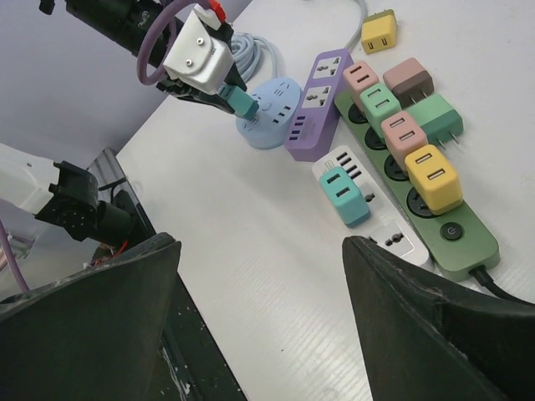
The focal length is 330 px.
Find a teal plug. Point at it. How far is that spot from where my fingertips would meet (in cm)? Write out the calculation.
Where the fingertips would meet: at (259, 239), depth ≈ 14.9 cm
Teal plug: at (340, 190), depth ≈ 28.6 cm
Forward = object depth - fingertip depth = 28.6 - 14.9 = 13.7 cm
Right of the fingertips ≈ 6.8 cm
Down from the fingertips ≈ -2.5 cm
Distance = √(forward² + right² + down²) = √(13.7² + 6.8² + (-2.5)²) = 15.5 cm
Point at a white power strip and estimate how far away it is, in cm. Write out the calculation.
Location: (385, 227)
Edge pixels: (351, 232), (391, 202)
Size in the image = √((391 - 351)² + (232 - 202)²) = 50 px
Actual size ≈ 4.6 cm
Distance = focal length · actual size / size in the image = 330 · 4.6 / 50 = 30.4 cm
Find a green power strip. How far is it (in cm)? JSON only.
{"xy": [460, 242], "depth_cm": 26.0}
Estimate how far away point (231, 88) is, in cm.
41.1
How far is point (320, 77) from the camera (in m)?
0.433
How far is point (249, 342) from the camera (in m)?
0.352
